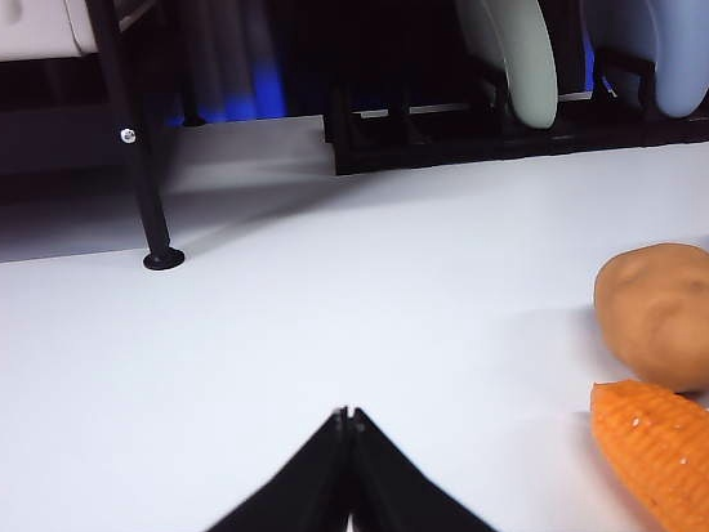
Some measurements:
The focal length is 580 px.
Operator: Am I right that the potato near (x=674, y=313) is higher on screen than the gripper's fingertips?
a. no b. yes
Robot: b
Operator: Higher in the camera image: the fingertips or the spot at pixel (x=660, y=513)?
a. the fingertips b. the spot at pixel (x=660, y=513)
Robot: a
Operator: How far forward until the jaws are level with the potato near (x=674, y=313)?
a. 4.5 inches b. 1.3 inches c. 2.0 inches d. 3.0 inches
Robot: a
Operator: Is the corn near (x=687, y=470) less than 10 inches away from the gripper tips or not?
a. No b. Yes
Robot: b
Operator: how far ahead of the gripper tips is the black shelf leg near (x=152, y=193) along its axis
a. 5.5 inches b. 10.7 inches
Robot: b
